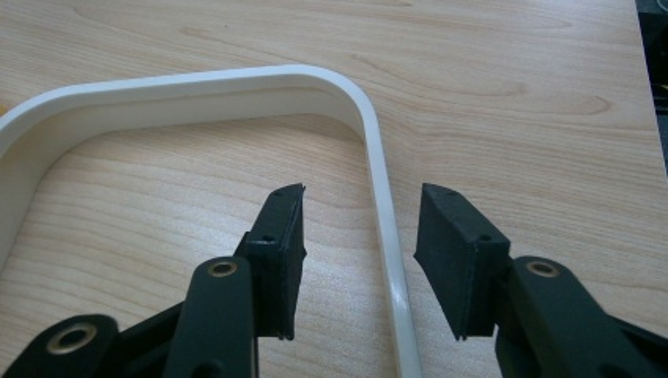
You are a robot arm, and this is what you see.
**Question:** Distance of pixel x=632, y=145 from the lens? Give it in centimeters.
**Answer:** 16.6 cm

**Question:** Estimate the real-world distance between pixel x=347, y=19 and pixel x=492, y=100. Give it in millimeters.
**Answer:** 105 mm

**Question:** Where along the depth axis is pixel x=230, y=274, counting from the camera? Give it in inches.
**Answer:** 2.6 in

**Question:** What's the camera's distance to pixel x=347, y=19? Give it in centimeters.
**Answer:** 22.1 cm

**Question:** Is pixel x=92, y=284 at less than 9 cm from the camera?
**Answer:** nope

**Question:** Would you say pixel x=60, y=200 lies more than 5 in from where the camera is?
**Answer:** yep

